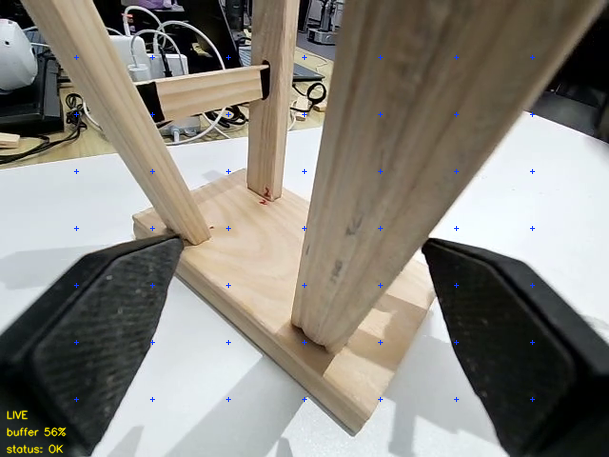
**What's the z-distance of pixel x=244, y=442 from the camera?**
6.2 inches or so.

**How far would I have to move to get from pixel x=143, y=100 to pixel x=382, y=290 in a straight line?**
Best guess: 6.2 inches.

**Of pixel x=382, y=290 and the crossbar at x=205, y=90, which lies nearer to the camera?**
Pretty sure it's pixel x=382, y=290.

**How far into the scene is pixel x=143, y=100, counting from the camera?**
6.2 inches or so.

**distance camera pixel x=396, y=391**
Roughly 7.4 inches.

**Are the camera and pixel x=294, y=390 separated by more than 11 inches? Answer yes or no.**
no

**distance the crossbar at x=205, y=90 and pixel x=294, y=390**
roughly 7.6 inches

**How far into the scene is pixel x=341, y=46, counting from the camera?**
That's 2.1 inches.

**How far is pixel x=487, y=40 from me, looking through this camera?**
Estimated at 1.8 inches.

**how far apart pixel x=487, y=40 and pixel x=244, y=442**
About 7.6 inches, straight-line.

